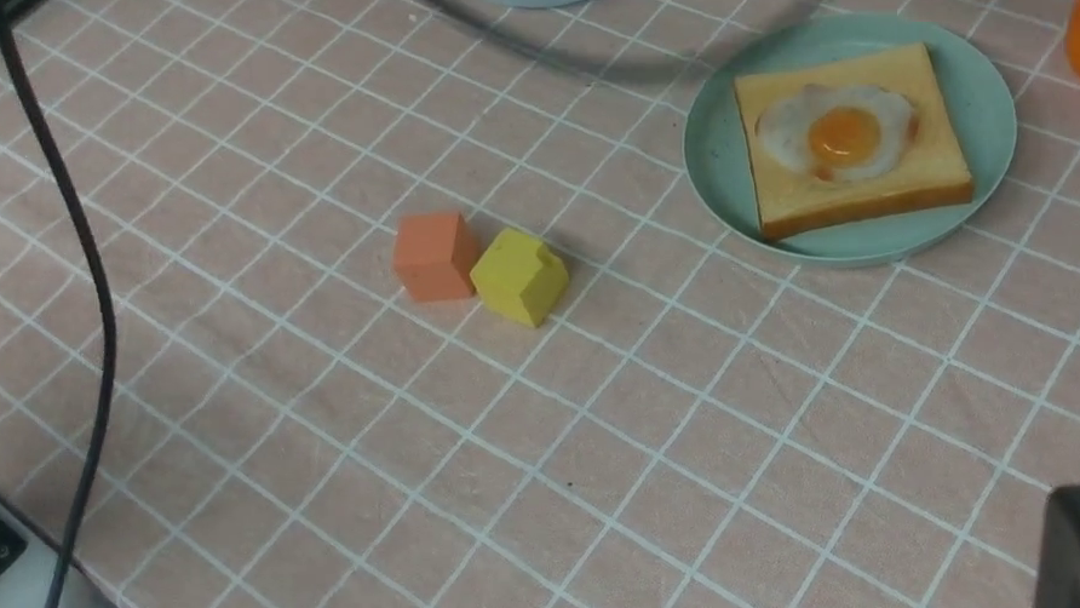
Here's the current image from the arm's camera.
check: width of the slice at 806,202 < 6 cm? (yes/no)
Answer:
No.
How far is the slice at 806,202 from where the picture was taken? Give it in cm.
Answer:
About 59.5 cm.
